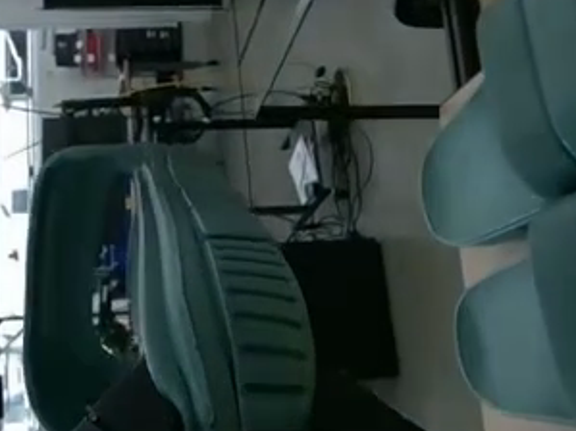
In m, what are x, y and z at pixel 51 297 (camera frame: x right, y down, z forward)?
(-0.075, 0.026, 0.188)

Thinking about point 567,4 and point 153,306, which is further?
point 567,4

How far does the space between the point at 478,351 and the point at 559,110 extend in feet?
0.521

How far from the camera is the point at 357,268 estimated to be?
2768mm

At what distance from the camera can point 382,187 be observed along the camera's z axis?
279.0 centimetres

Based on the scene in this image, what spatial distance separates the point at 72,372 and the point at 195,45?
524.4 centimetres

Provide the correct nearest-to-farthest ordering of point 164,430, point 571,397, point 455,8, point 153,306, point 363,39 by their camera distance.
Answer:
point 164,430 → point 153,306 → point 571,397 → point 455,8 → point 363,39

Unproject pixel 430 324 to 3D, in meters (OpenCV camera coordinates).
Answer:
(0.511, 0.408, 2.427)

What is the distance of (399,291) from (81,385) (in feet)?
8.343

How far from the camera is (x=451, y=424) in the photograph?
2275 millimetres

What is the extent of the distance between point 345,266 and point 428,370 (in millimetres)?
559

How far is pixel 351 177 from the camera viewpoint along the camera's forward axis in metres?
3.079

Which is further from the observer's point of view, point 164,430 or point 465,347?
point 465,347

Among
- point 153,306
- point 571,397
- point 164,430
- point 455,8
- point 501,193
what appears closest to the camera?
point 164,430

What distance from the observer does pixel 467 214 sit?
0.384 m

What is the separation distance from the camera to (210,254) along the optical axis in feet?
0.309

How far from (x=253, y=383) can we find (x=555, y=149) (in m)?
0.219

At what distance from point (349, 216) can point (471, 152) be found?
2.710m

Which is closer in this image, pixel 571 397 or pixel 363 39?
pixel 571 397

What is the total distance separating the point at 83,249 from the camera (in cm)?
18.7

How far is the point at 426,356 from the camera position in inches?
96.01

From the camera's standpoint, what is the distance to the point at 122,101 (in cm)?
309.1

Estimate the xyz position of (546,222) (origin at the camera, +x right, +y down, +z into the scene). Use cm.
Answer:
(9.7, 0.3, 26.3)
